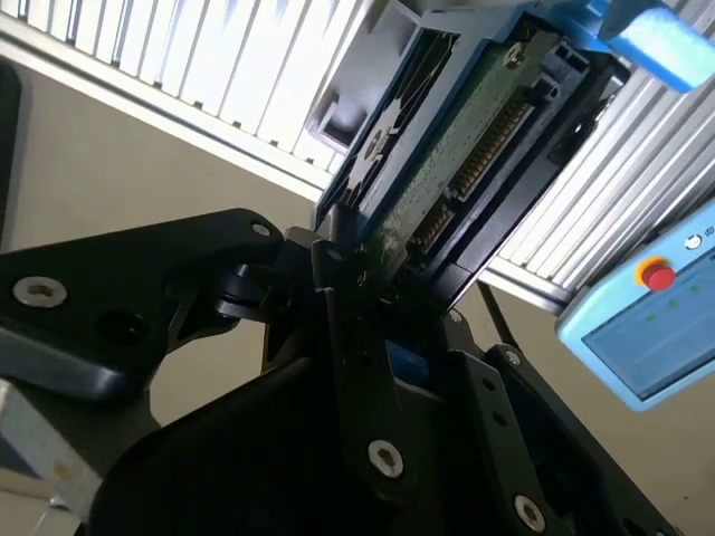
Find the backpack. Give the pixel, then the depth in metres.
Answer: not visible
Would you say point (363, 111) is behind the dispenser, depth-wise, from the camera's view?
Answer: dispenser not visible
